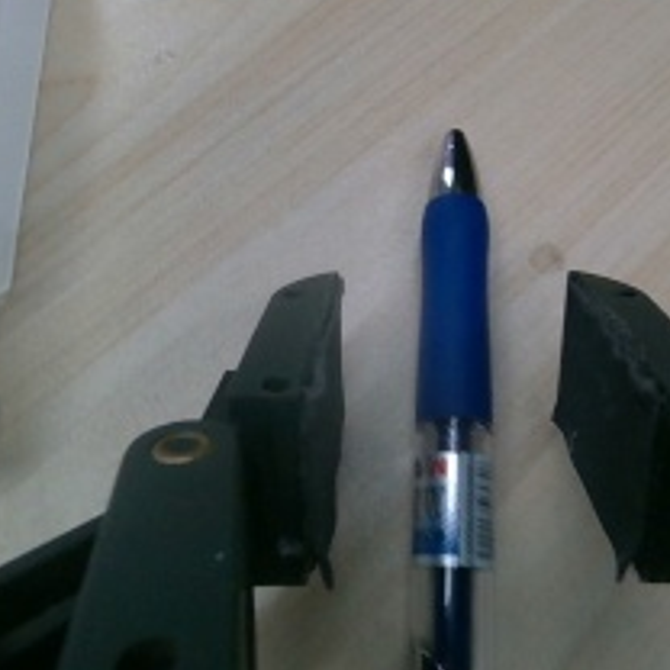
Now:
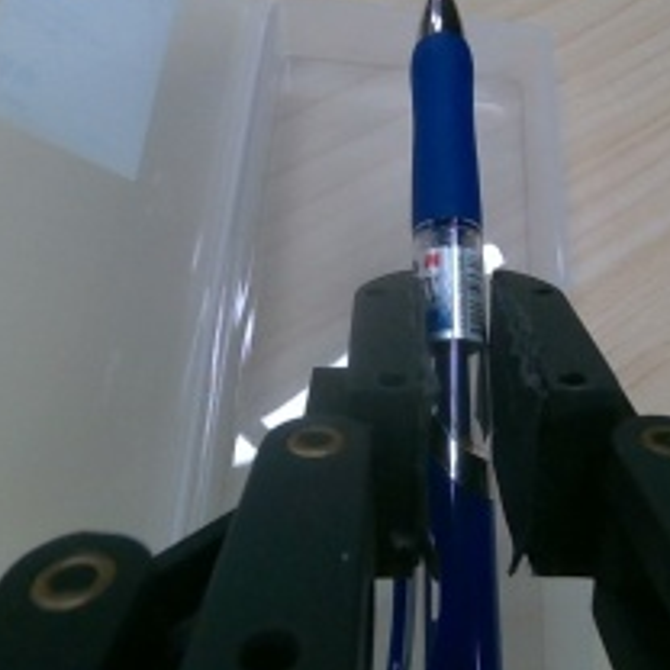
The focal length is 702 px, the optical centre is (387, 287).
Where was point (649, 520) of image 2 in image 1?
on the gripper
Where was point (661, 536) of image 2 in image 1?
on the gripper
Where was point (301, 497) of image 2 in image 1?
on the gripper
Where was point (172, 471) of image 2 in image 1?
out of view
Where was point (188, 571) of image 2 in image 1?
on the gripper
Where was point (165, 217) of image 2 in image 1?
out of view
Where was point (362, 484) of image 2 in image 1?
on the gripper
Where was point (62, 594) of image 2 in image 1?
on the gripper
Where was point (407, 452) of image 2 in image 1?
on the gripper
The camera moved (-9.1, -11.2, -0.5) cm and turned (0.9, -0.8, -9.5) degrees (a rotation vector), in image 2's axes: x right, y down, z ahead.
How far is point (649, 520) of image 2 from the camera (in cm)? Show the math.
In image 1: it moves with the camera, so can't triangulate
Estimated depth ≈ 6.2 cm
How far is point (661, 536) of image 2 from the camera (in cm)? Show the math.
In image 1: it moves with the camera, so can't triangulate
Estimated depth ≈ 6.0 cm
